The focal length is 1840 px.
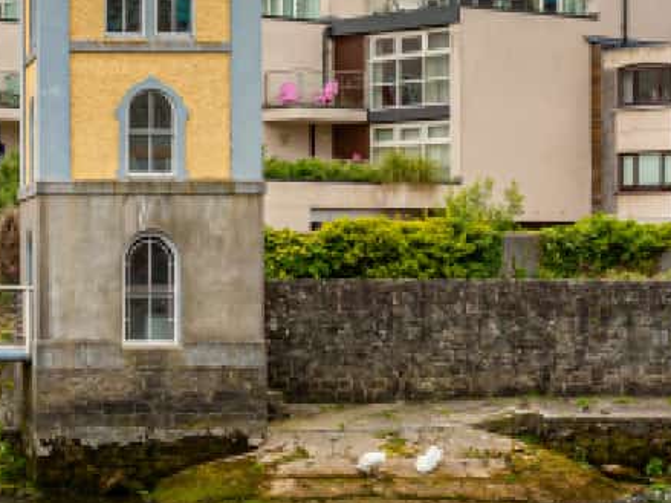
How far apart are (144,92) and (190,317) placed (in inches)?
146

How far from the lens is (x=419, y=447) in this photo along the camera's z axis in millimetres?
28371

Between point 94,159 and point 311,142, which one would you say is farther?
point 311,142

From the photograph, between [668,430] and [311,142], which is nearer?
[668,430]

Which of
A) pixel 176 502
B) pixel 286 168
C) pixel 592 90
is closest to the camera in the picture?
pixel 176 502

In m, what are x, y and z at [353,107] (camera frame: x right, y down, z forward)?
(0.55, -4.38, 56.32)

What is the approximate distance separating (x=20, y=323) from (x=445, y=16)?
27.8 m

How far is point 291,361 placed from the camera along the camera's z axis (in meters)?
32.3

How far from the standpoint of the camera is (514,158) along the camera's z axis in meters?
56.3

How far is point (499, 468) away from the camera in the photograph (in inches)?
1115

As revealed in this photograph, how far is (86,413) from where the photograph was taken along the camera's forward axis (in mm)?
28947

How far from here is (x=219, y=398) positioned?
29405mm

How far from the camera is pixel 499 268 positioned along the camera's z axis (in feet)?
116

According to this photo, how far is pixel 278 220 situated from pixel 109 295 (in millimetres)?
19269

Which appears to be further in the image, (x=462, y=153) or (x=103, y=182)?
(x=462, y=153)

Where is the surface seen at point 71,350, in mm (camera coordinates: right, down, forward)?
(-4179, 1578, 28944)

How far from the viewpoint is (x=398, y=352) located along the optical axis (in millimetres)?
32675

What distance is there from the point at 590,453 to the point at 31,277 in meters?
9.48

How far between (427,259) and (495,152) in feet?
69.8

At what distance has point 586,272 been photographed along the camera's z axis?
38361 mm

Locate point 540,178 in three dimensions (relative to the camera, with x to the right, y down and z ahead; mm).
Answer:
(6200, -2247, 56979)

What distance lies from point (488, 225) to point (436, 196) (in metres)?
14.9

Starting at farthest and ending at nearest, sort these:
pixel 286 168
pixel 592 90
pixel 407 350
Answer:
pixel 592 90, pixel 286 168, pixel 407 350
